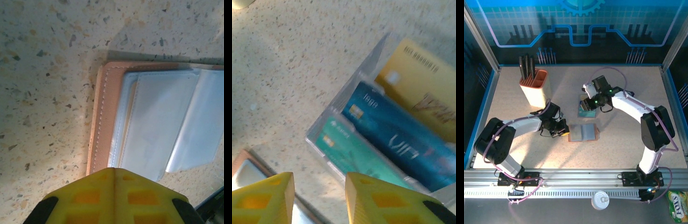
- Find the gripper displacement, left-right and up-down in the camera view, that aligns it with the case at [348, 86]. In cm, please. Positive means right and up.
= [+2.2, +2.4]
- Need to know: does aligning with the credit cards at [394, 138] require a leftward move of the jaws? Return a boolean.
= False
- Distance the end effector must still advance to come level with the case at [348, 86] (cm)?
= 7.0
